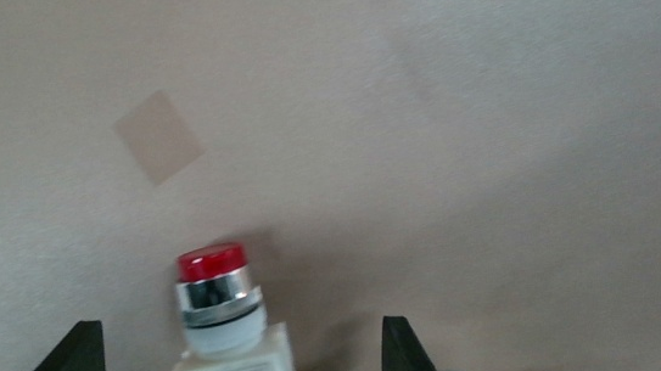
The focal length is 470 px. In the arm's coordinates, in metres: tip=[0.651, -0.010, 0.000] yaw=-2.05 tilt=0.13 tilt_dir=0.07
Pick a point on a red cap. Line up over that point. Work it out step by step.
Red cap: at (211, 262)
Going straight down, the gripper lands at: (245, 329)
Gap right in the picture ≈ -0.009 m
Gap up in the picture ≈ 0.027 m
Picture right, in the arm's axes = (cos(yaw), sin(yaw)) = (cos(-2.05), sin(-2.05)) = (-0.461, -0.887)
Picture up, in the arm's axes = (-sin(yaw), cos(yaw)) = (0.887, -0.461)
Move = gap right · picture right + gap up · picture up = -0.009 · (-0.461, -0.887) + 0.027 · (0.887, -0.461) = (0.028, -0.004) m
Goal = tip + move = (0.651, -0.010) + (0.028, -0.004) = (0.679, -0.014) m
Distance to move = √(0.028² + (-0.004)²) = 0.028 m
Already lined up (within 0.02 m)? 0.028 ≥ 0.02, so no
